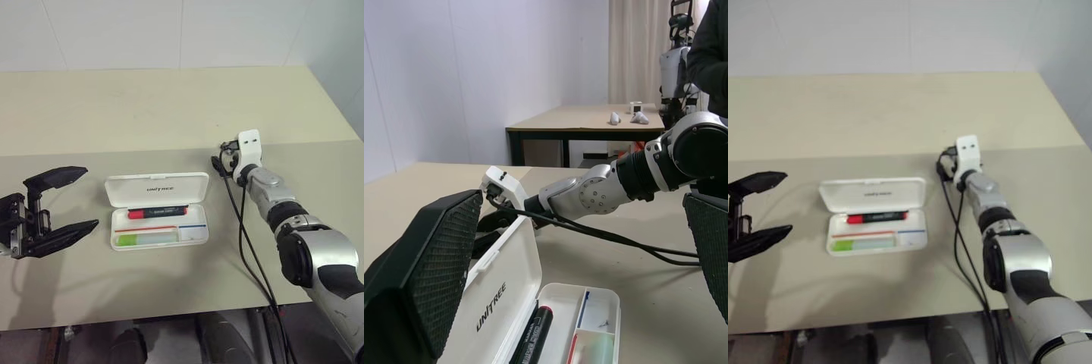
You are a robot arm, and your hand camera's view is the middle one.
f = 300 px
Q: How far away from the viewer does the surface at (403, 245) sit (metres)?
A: 0.066
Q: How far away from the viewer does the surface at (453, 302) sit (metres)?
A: 0.079
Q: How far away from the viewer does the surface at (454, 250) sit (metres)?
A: 0.080
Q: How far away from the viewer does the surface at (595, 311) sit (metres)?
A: 0.305
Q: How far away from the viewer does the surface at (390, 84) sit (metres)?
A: 0.795
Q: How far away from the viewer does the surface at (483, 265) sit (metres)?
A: 0.234
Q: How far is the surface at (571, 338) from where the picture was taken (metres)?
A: 0.280
